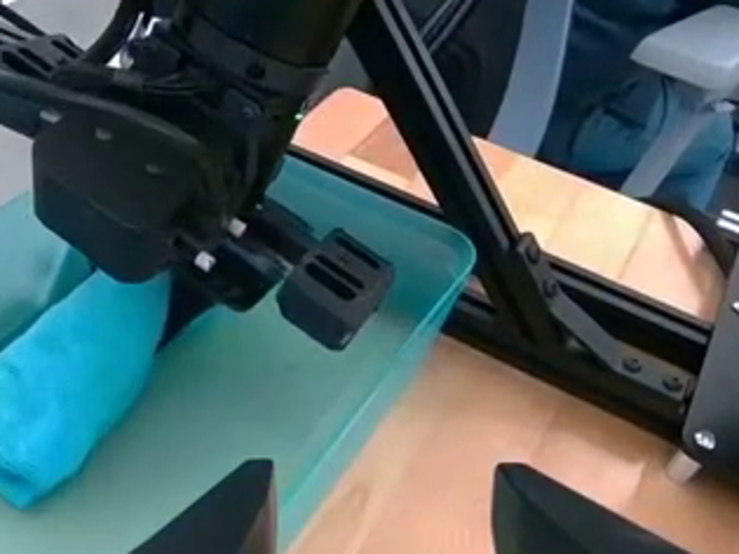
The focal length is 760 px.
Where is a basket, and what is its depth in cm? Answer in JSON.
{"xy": [233, 407], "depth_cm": 36.5}
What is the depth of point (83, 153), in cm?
24.8
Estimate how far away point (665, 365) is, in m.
0.386
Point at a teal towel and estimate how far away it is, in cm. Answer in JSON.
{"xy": [59, 376], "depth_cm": 31.0}
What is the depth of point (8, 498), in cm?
31.0
